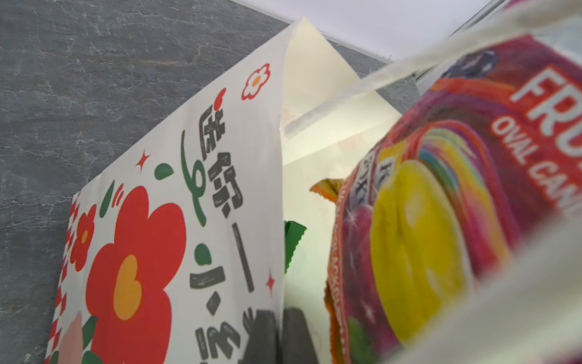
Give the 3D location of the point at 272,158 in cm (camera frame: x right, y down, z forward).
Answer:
(-0.6, -0.8, 11.0)

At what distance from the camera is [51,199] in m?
0.312

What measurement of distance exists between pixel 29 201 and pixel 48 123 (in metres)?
0.083

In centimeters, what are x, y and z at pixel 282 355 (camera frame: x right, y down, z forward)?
(-0.2, 3.7, 8.1)

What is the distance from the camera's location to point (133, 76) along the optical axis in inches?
16.18

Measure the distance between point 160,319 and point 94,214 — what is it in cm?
13.1

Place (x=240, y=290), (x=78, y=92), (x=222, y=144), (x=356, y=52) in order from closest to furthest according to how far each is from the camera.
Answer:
(x=240, y=290) < (x=222, y=144) < (x=78, y=92) < (x=356, y=52)

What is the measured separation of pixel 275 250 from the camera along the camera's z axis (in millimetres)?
99

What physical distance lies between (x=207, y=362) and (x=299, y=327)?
0.044m

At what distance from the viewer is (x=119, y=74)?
0.400m

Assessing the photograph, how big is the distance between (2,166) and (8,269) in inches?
3.61

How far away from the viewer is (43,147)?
32.3 centimetres

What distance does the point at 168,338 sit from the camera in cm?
12.7

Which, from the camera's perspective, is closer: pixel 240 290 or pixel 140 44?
pixel 240 290

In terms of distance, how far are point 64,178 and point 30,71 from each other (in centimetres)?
12.7

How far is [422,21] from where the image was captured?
796mm

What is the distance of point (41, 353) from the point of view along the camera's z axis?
10.76 inches

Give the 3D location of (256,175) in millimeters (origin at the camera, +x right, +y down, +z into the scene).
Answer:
(-12, -3, 113)

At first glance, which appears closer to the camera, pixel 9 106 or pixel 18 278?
pixel 18 278

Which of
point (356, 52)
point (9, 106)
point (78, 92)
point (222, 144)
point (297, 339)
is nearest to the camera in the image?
point (297, 339)

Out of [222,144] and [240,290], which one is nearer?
[240,290]

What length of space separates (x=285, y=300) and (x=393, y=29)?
0.789 meters

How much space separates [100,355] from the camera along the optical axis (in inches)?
6.47
